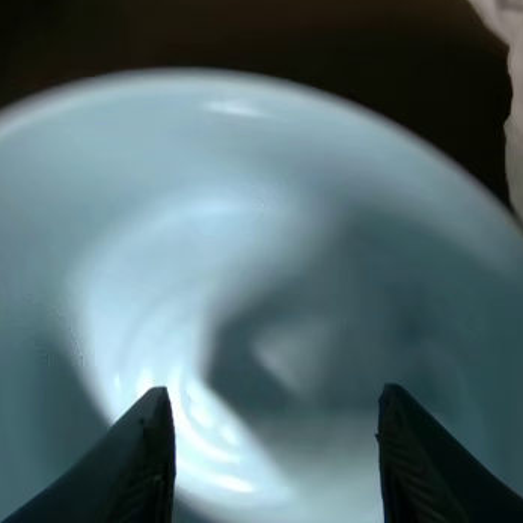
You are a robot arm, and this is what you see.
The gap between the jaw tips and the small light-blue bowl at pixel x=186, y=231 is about 61 millimetres.
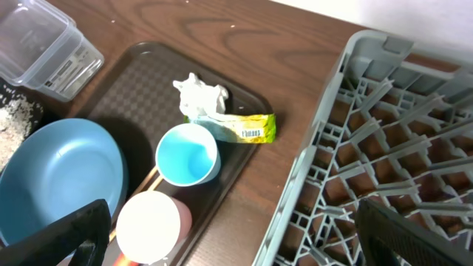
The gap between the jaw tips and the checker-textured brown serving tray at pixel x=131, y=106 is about 380 millimetres.
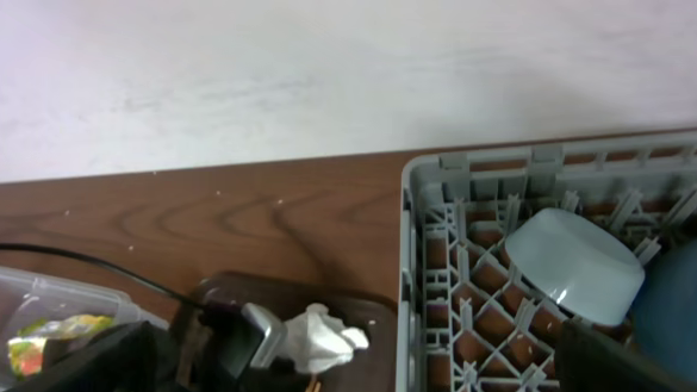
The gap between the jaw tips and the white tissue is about 349 millimetres.
